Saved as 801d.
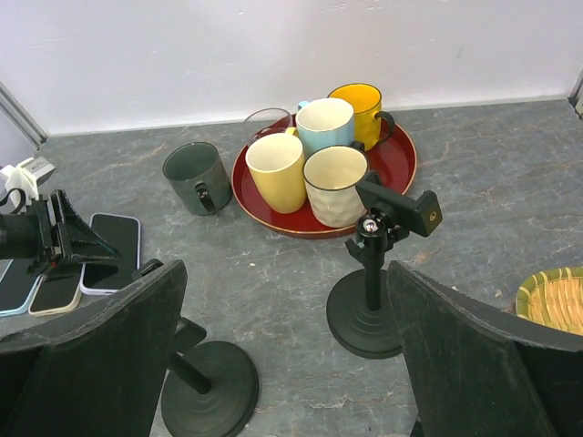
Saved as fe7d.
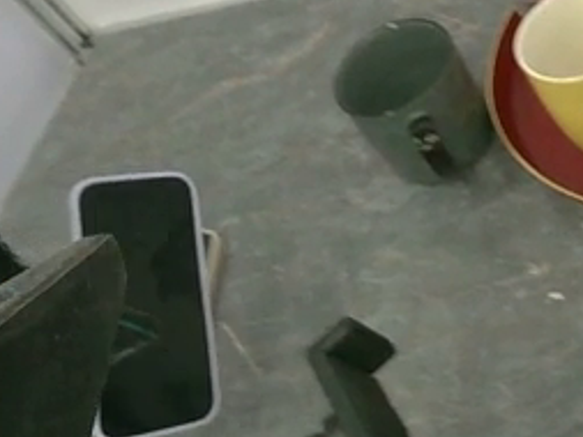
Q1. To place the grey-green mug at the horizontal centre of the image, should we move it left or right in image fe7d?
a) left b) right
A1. a) left

